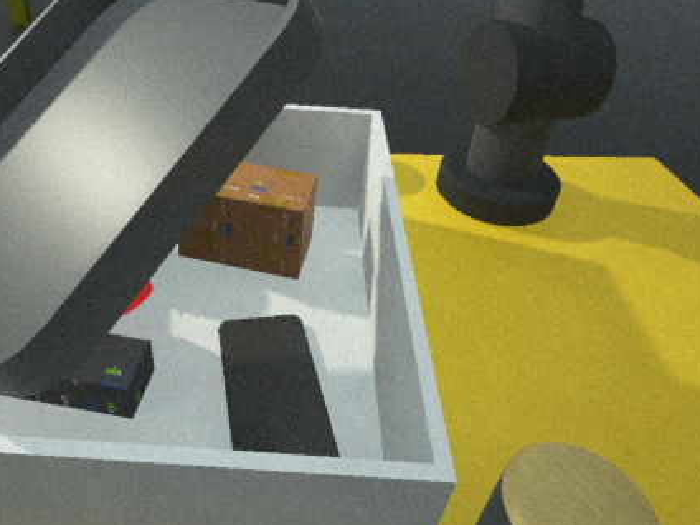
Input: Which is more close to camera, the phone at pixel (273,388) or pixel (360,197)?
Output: phone at pixel (273,388)
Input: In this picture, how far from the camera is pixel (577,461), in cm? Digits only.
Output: 31.9
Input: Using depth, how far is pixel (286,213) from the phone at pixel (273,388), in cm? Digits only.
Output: 15.3
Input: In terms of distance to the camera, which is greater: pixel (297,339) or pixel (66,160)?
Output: pixel (297,339)
